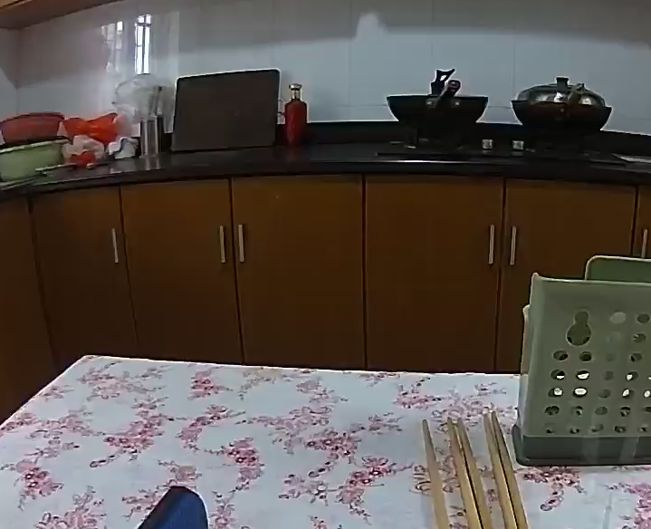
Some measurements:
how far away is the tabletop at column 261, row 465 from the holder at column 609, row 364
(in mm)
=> 253 millimeters.
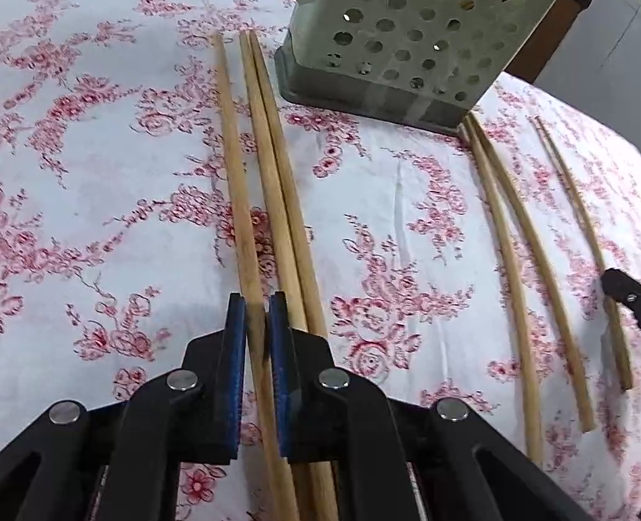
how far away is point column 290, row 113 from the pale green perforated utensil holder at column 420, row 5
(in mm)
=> 90 millimeters.
